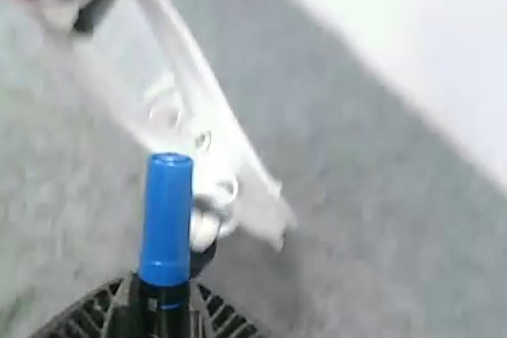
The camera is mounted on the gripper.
> the blue cap at x=164, y=262, width
Give it in centimetres. Roughly is fine.
1 centimeter
> Measure the blue cap at x=164, y=262 for me, longest side. Give it in centimetres. Roughly is fine.
3 centimeters
> Estimate how far from the lens the blue cap at x=164, y=262 is. Give it in centimetres. Roughly is fine.
12 centimeters
